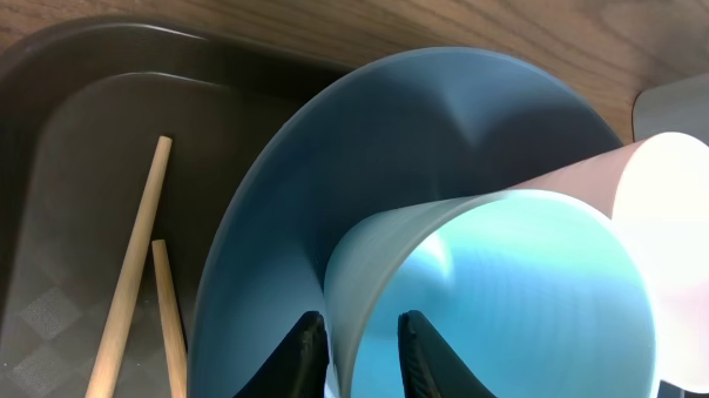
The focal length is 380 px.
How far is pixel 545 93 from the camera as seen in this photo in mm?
154

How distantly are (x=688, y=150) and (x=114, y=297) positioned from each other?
0.19 m

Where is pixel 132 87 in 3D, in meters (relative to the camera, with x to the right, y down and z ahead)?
(-0.081, -0.041, 0.140)

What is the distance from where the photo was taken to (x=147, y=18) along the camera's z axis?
147mm

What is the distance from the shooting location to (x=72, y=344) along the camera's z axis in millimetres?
125

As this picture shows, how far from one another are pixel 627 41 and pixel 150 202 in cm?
32.0

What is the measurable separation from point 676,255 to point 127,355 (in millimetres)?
192

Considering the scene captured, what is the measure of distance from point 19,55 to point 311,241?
0.363ft

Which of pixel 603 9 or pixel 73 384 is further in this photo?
pixel 603 9

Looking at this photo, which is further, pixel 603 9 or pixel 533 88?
pixel 603 9

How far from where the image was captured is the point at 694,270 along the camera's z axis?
12.7 cm

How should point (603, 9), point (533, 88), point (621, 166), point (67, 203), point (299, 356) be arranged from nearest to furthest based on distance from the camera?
point (299, 356) → point (621, 166) → point (67, 203) → point (533, 88) → point (603, 9)

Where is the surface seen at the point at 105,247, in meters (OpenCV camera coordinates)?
(-0.085, 0.016, 0.131)

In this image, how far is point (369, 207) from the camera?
0.540ft

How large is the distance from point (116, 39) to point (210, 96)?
35 millimetres

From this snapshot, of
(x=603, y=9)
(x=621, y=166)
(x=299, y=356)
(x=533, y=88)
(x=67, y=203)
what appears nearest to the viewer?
(x=299, y=356)

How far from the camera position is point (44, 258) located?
0.12 meters

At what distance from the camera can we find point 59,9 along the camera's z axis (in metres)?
0.14

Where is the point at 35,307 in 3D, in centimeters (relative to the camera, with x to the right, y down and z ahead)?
(-10.1, 3.4, 12.2)

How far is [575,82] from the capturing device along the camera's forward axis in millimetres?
240

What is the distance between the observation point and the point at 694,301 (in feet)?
0.41

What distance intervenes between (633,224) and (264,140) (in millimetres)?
142

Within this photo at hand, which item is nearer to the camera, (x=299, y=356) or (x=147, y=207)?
(x=299, y=356)
